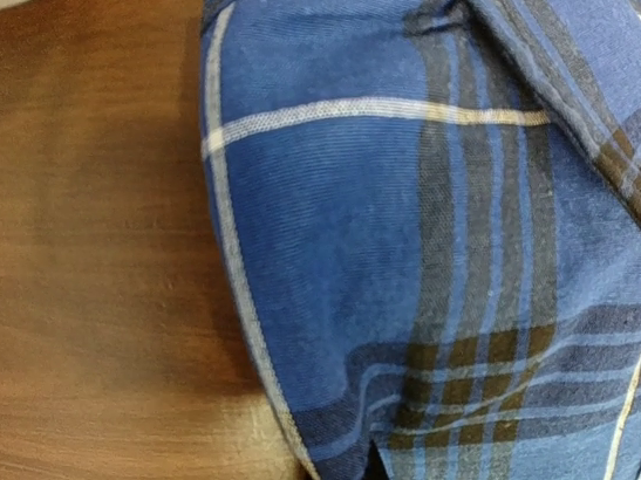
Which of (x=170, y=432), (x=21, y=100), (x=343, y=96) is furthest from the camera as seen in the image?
(x=170, y=432)

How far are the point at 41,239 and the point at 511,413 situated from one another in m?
0.14

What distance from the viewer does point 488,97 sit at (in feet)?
0.24

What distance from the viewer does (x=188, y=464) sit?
113 millimetres

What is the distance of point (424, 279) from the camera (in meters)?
0.07

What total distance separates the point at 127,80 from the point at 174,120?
1.9 cm

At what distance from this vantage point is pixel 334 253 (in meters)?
0.07

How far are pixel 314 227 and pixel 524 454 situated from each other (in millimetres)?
80

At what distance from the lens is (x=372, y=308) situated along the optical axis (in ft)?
0.24

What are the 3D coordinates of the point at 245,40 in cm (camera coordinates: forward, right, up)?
(6.6, -1.4, 3.7)

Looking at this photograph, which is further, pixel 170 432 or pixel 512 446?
pixel 170 432

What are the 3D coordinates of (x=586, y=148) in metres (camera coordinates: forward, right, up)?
(0.070, 0.057, 0.020)

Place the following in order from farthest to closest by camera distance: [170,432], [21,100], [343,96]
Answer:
1. [170,432]
2. [21,100]
3. [343,96]

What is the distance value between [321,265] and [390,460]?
0.06 m

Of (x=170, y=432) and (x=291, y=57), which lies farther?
(x=170, y=432)

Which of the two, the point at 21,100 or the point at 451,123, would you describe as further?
the point at 21,100

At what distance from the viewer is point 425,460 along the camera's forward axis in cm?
8.5

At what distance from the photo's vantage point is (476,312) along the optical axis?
7.4 centimetres

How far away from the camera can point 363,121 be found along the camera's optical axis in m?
0.07

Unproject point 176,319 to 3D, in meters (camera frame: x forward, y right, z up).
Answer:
(0.107, -0.042, -0.022)

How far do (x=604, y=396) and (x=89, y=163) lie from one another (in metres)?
0.15

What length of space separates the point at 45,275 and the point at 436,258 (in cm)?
10.9

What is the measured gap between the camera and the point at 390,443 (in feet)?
0.28
